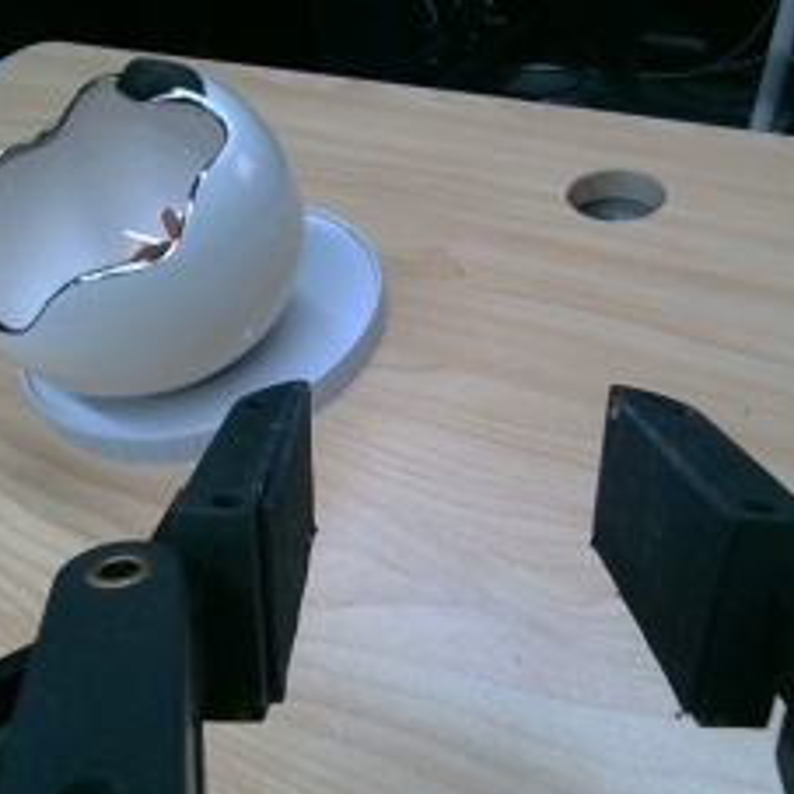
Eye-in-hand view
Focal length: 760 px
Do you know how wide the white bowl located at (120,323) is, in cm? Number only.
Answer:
12
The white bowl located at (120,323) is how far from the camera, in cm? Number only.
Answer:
25
